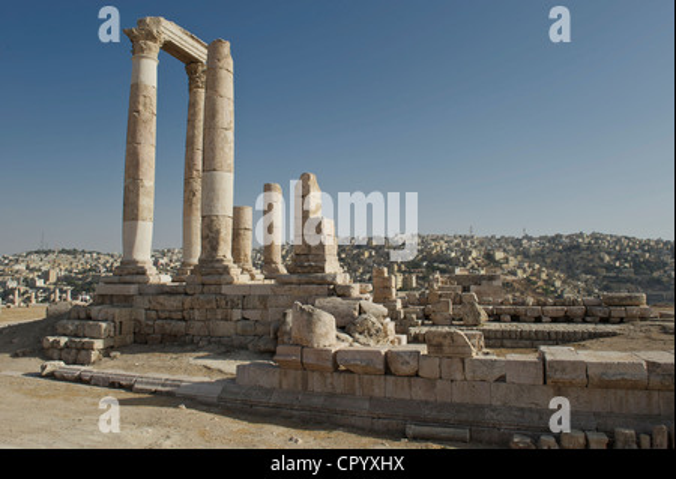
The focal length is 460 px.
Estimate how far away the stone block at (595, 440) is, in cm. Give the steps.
Edge pixels: (586, 439), (608, 439)
Real size ~ 25.8 cm
Size in the image = 608 - 586 = 22 px
Distance = focal length * real size / size in the image = 460 * 25.8 / 22 = 539.5 cm
